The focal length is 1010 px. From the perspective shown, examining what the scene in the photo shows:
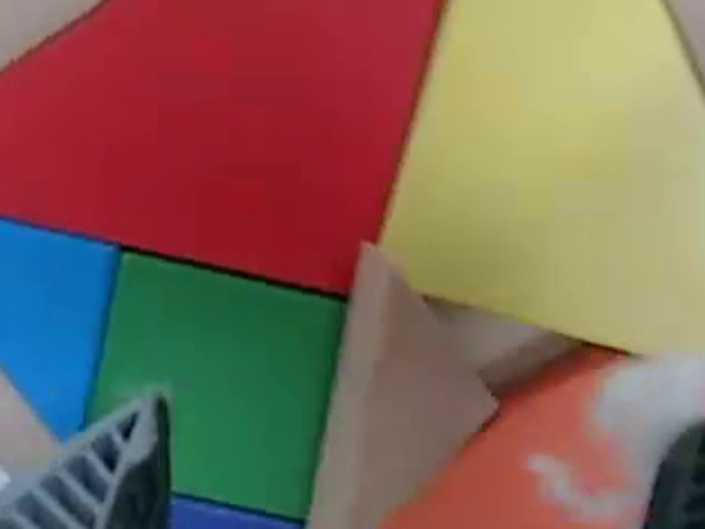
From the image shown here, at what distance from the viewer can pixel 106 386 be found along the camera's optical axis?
0.141 m

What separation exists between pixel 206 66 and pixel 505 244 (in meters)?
0.047

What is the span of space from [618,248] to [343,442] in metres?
0.046

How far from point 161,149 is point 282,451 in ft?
0.156

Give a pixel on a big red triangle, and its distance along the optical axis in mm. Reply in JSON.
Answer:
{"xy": [210, 95], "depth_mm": 128}

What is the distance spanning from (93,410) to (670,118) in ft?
0.286

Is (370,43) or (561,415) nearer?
(370,43)

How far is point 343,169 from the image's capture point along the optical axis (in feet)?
0.436

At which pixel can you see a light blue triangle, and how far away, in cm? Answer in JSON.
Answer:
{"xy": [16, 296], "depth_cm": 13.5}

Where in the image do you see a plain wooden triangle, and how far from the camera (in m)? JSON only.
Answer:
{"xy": [399, 386], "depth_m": 0.141}

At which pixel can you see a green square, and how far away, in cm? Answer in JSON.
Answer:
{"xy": [219, 365], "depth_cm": 14.1}

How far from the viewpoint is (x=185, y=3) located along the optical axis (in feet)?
0.405

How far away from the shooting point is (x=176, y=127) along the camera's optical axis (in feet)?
0.422

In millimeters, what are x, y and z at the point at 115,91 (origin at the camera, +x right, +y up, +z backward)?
(-30, 22, -126)

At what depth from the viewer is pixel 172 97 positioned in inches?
5.01

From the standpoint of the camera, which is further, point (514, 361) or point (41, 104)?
point (514, 361)

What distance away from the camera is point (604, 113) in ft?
0.446

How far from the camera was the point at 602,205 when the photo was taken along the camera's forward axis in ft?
0.460

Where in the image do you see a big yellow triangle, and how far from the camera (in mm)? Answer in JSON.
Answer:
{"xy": [591, 142], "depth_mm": 137}

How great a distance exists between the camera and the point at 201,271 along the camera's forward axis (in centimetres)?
13.5

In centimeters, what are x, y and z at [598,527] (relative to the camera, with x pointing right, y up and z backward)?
(3.6, -3.9, -15.7)
